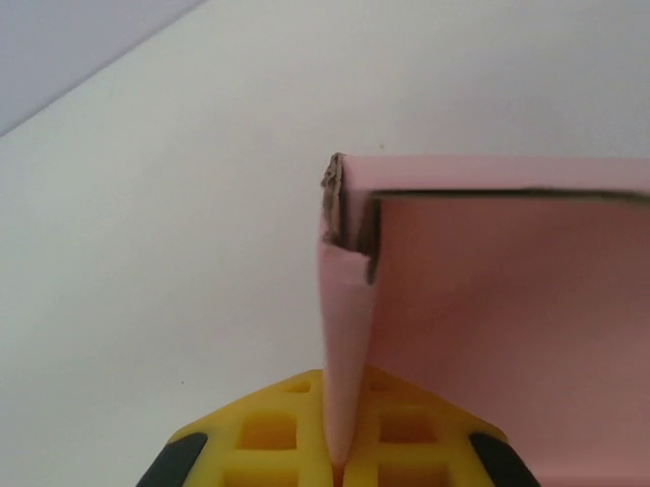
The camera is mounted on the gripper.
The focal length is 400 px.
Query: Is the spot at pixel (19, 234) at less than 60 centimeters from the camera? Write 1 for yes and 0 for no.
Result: 1
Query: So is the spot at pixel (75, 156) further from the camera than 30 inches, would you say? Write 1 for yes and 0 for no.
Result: 0
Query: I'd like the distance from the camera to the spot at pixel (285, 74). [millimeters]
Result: Around 305 millimeters
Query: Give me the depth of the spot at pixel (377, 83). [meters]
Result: Around 0.275 meters
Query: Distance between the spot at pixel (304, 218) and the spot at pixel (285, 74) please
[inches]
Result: Around 4.7 inches
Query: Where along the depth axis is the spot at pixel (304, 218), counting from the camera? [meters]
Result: Around 0.270 meters
